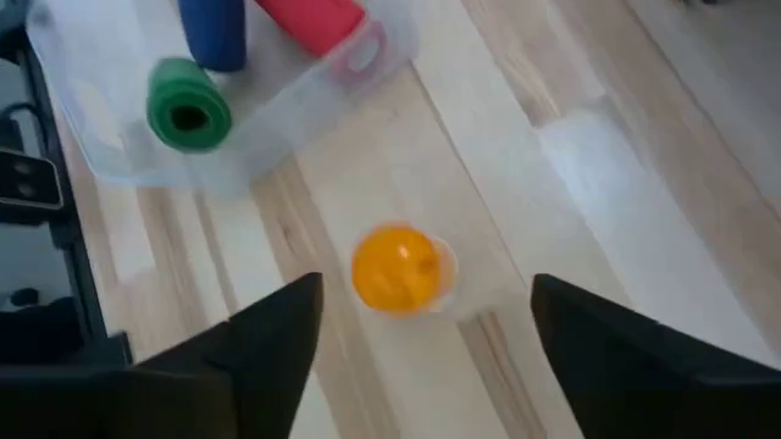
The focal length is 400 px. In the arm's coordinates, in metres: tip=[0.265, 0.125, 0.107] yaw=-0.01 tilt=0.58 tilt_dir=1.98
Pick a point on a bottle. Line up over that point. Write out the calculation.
Bottle: at (397, 268)
Where the gripper would land: (466, 288)
Offset right in the image: about -0.019 m
Offset up in the image: about 0.007 m
Image right, in the arm's axes = (cos(yaw), sin(yaw)) = (cos(-0.01), sin(-0.01)) = (1.000, -0.010)
Image up, in the arm's axes = (-sin(yaw), cos(yaw)) = (0.010, 1.000)
Move = offset right * image right + offset up * image up = -0.019 * (1.000, -0.010) + 0.007 * (0.010, 1.000) = (-0.019, 0.007) m
New position = tip + move = (0.265, 0.125) + (-0.019, 0.007) = (0.246, 0.132) m
Length of the move = sqrt((-0.019)^2 + 0.007^2) = 0.02025 m
Lined up to begin with (within 0.02 m)? 0.02025 >= 0.02, so no
